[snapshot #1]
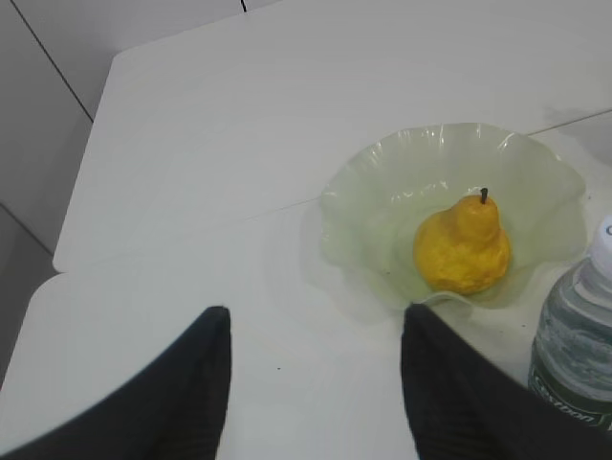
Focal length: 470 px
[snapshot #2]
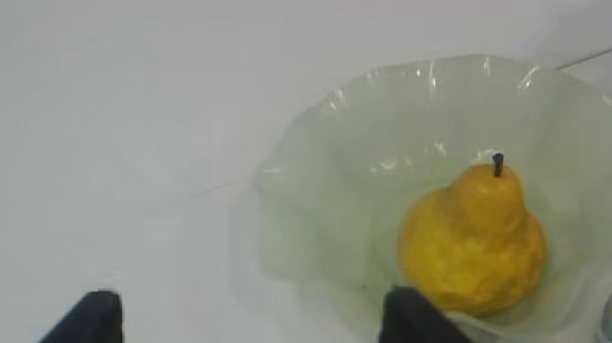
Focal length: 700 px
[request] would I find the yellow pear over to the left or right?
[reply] right
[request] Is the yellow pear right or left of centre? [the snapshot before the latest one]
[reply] right
